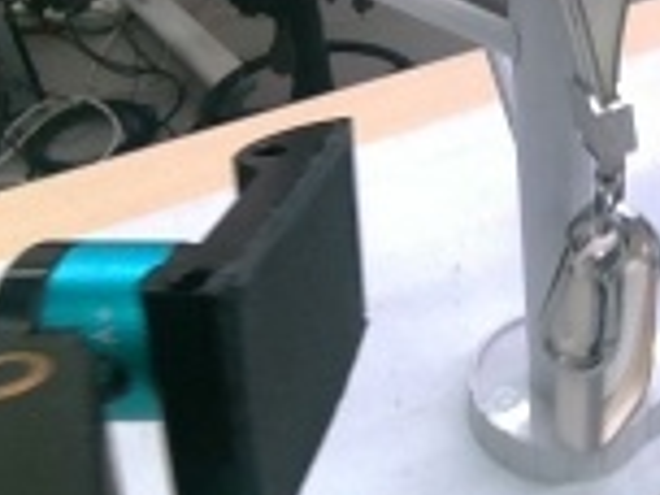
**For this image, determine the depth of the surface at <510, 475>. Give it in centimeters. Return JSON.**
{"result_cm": 28.6}

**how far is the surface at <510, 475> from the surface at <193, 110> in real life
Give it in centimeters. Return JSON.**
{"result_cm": 144.2}

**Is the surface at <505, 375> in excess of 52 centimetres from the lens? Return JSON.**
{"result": false}

